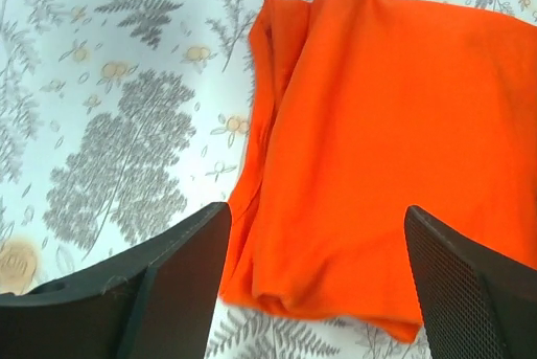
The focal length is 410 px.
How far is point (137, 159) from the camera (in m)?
0.277
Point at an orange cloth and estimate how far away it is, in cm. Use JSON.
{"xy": [394, 103], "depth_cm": 25.4}
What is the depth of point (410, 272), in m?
0.232
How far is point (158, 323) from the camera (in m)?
0.087
